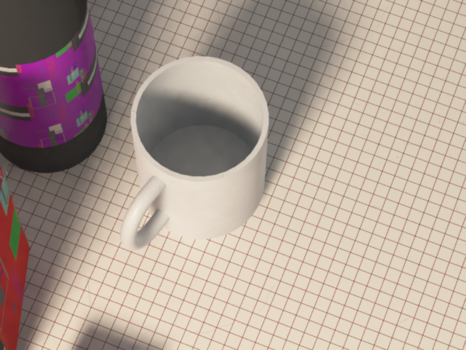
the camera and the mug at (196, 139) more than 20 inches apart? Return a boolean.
true
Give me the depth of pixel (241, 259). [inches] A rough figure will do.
36 inches
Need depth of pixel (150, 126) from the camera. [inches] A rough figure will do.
35 inches
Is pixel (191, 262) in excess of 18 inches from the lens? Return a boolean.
true
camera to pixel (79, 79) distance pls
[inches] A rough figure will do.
33 inches
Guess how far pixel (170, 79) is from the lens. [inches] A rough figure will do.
34 inches
